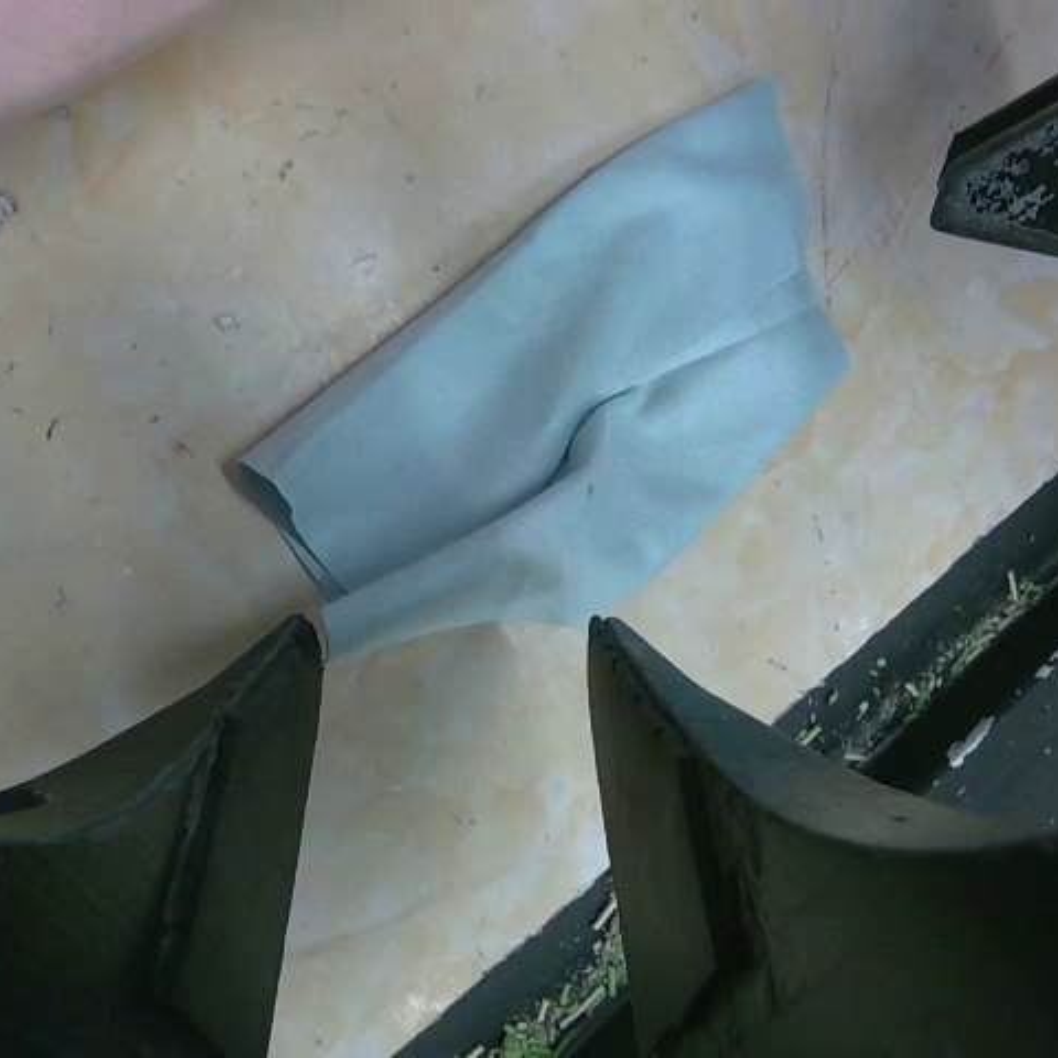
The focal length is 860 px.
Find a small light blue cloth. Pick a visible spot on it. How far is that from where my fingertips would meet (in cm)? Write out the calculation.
Where the fingertips would meet: pixel (453, 641), depth ≈ 14.9 cm
Small light blue cloth: pixel (552, 430), depth ≈ 16.5 cm
Forward = object depth - fingertip depth = 16.5 - 14.9 = 1.6 cm
Right of the fingertips ≈ 1.9 cm
Down from the fingertips ≈ -3.8 cm
Distance = sqrt(forward^2 + right^2 + down^2) = sqrt(1.6^2 + 1.9^2 + (-3.8)^2) = 4.5 cm
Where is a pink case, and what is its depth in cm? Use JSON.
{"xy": [3, 60], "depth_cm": 8.7}
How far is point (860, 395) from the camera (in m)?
0.199
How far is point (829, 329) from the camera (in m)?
0.193
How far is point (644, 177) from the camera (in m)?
0.170
